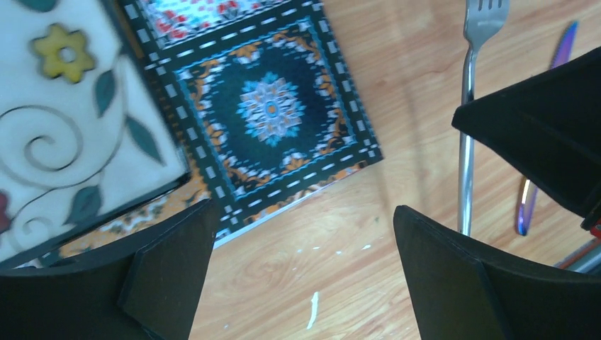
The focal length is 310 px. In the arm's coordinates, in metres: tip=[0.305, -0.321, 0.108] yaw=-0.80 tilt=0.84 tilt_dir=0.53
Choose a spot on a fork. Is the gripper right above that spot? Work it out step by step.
Fork: at (482, 19)
Going straight down, the gripper lands at: (275, 189)
Offset right in the image: about 0.087 m
Offset up in the image: about 0.097 m
Image right, in the arm's axes = (cos(yaw), sin(yaw)) = (cos(-0.80), sin(-0.80)) = (0.697, -0.717)
Image up, in the arm's axes = (-sin(yaw), cos(yaw)) = (0.717, 0.697)
Move = offset right * image right + offset up * image up = 0.087 * (0.697, -0.717) + 0.097 * (0.717, 0.697) = (0.130, 0.005) m
Goal = tip + move = (0.305, -0.321) + (0.130, 0.005) = (0.435, -0.316) m
Length of the move = sqrt(0.130^2 + 0.005^2) = 0.130 m
Lined up (within 0.02 m)? 0.130 >= 0.02, so no
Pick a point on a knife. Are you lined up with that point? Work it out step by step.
Knife: at (566, 42)
Going straight down, the gripper lands at: (275, 189)
Offset right in the image: about 0.285 m
Offset up in the image: about 0.140 m
Image right, in the arm's axes = (cos(yaw), sin(yaw)) = (cos(-0.80), sin(-0.80)) = (0.697, -0.717)
Image up, in the arm's axes = (-sin(yaw), cos(yaw)) = (0.717, 0.697)
Move = offset right * image right + offset up * image up = 0.285 * (0.697, -0.717) + 0.140 * (0.717, 0.697) = (0.299, -0.107) m
Goal = tip + move = (0.305, -0.321) + (0.299, -0.107) = (0.604, -0.428) m
Length of the move = sqrt(0.299^2 + (-0.107)^2) = 0.318 m
Lined up (within 0.02 m)? 0.318 >= 0.02, so no
